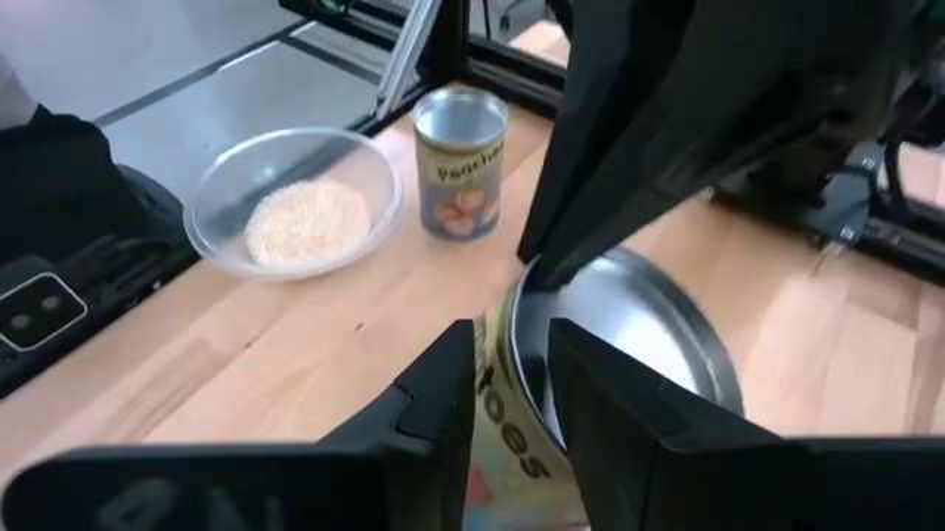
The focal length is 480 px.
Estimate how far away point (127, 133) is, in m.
1.725
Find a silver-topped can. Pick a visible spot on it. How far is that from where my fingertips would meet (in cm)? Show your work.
Where the fingertips would meet: pixel (517, 345), depth ≈ 10.9 cm
Silver-topped can: pixel (461, 115), depth ≈ 33.9 cm
Ahead = object depth − fingertip depth = 33.9 − 10.9 = 23.0 cm
Right of the fingertips ≈ -1.8 cm
Down from the fingertips ≈ -12.4 cm
Total distance = √(ahead² + right² + down²) = √(23.0² + (-1.8)² + (-12.4)²) = 26.2 cm
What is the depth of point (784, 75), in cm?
9.4
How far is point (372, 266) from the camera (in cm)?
37.3
